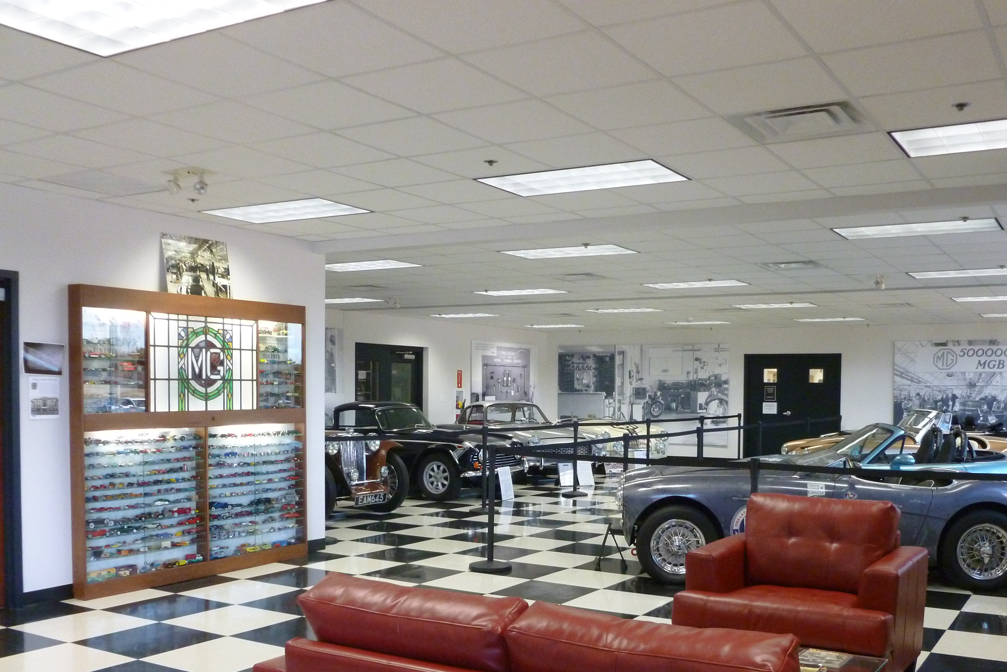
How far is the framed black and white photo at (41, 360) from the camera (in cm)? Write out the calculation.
Edge pixels: (22, 358), (63, 358)
Physical span ≈ 27.8 cm
Span in pixels = 63 − 22 = 41 px
Focal length ≈ 940 px
Depth = focal length × physical span ÷ span in pixels = 940 × 27.8 ÷ 41 = 637.4 cm
